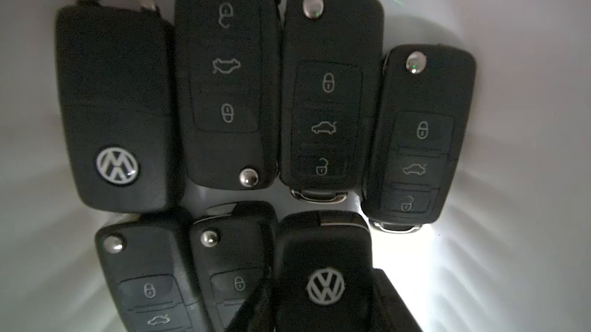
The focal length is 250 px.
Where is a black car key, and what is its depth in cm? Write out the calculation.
Pixel: (141, 248)
Endpoints: (112, 297), (195, 279)
Size in the image = √((195 − 112)² + (297 − 279)²) = 85 px
True size ≈ 3.0 cm
Depth = focal length × true size / size in the image = 250 × 3.0 / 85 = 8.8 cm
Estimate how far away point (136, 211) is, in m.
0.084
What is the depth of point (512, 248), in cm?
8.0
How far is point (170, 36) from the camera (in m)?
0.076
